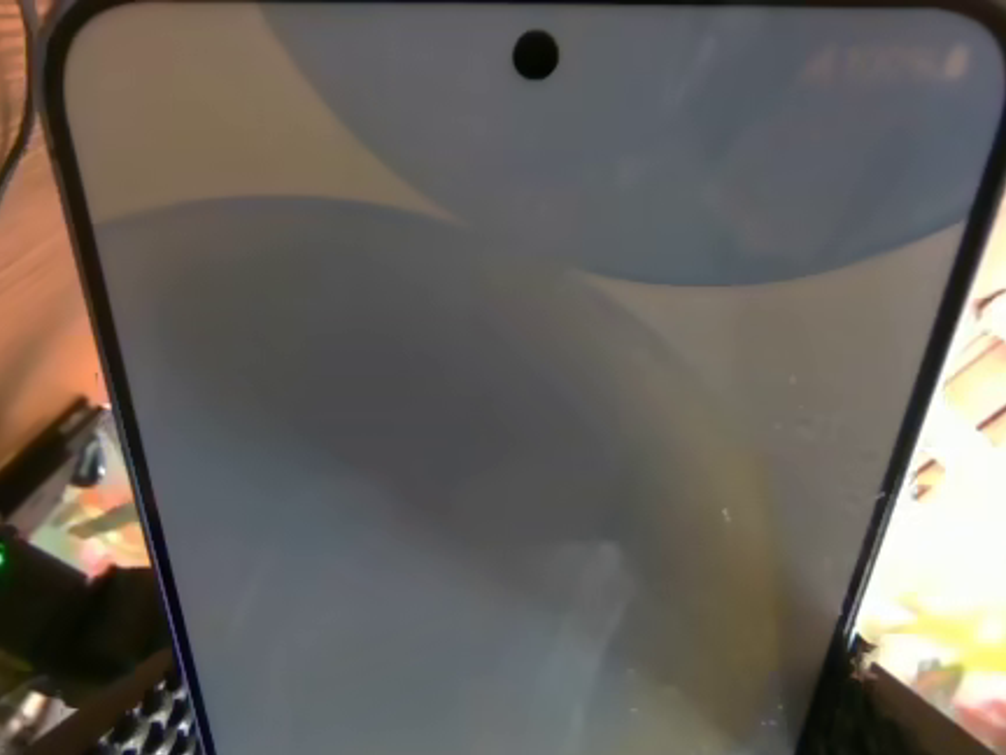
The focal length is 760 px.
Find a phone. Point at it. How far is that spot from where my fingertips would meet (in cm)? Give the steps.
Where the fingertips would meet: at (465, 689), depth ~ 9.5 cm
Phone: at (529, 255), depth ~ 6.7 cm
Ahead = object depth - fingertip depth = 6.7 - 9.5 = -2.8 cm
Right of the fingertips ~ 0.6 cm
Down from the fingertips ~ -4.8 cm
Total distance = sqrt(ahead**2 + right**2 + down**2) = sqrt((-2.8)**2 + 0.6**2 + (-4.8)**2) = 5.6 cm
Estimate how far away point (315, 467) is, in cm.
7.6
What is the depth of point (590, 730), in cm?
8.8
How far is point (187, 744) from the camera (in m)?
0.10
